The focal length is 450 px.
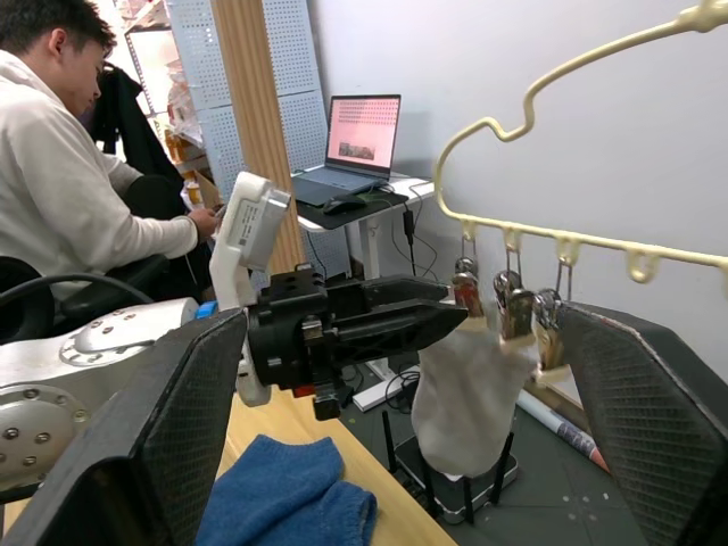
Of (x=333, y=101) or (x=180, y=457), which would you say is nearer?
(x=180, y=457)

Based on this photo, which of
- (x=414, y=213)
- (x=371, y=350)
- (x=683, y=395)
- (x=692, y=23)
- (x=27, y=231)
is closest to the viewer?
(x=683, y=395)

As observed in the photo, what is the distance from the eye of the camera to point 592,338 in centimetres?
8.9

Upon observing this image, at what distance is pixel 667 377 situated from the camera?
6.8cm

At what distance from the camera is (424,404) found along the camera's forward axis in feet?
1.053

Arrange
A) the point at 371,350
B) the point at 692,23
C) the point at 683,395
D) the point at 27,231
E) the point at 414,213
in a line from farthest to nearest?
the point at 414,213
the point at 27,231
the point at 371,350
the point at 692,23
the point at 683,395

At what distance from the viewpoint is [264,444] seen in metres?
0.425

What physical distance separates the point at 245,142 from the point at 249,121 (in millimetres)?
24

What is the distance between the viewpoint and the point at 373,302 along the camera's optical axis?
259 mm

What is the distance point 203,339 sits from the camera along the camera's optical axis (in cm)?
8.1

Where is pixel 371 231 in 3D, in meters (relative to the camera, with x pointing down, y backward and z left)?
(-0.110, -1.235, -0.017)

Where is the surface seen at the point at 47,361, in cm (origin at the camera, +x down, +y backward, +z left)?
(4.3, -20.9, 15.2)

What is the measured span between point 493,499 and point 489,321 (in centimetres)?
95.6

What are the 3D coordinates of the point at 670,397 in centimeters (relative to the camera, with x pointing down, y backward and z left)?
(1.9, -6.8, -4.7)

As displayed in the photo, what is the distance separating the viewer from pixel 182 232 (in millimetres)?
1016

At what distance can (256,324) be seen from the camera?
0.216 metres

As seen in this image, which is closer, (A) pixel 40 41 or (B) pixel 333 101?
(A) pixel 40 41

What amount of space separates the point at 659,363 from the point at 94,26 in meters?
1.241

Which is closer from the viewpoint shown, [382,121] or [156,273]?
[156,273]

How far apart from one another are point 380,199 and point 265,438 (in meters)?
0.841

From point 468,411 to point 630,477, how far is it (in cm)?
23.9

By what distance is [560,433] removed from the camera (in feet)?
4.079
